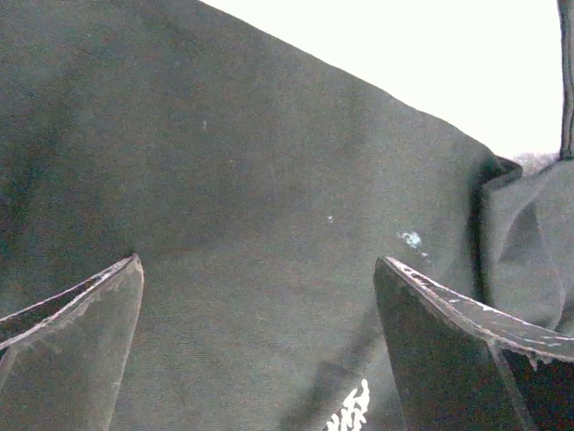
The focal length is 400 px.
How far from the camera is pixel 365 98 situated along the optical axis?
0.600 feet

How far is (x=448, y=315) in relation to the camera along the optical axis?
93 mm

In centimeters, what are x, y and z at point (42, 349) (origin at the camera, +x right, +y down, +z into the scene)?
(-4.9, 2.7, 7.7)

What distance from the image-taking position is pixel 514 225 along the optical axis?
252 mm

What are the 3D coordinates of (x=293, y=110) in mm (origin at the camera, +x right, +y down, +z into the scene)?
(3, -43, 167)

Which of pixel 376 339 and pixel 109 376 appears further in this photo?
pixel 376 339

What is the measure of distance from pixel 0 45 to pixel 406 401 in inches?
6.38

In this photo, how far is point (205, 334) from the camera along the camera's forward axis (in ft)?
0.554

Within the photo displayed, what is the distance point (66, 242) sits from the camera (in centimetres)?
13.5

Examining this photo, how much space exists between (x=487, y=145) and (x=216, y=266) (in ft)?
0.541

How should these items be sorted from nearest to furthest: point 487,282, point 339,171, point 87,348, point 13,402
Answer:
1. point 13,402
2. point 87,348
3. point 339,171
4. point 487,282

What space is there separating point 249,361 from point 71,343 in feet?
0.346

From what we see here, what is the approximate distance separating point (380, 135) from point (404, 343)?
4.10 inches

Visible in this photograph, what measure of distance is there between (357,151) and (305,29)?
0.058m

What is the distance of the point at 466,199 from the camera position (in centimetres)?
22.7

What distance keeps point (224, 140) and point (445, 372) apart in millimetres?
109

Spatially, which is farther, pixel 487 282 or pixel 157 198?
pixel 487 282

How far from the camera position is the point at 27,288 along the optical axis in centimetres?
13.2

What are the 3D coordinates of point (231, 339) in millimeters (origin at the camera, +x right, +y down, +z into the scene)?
(-25, 55, 176)

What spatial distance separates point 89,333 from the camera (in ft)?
0.324

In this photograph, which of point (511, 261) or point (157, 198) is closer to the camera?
point (157, 198)

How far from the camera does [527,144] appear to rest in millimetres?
244

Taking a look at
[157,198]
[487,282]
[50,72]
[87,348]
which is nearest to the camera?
[87,348]
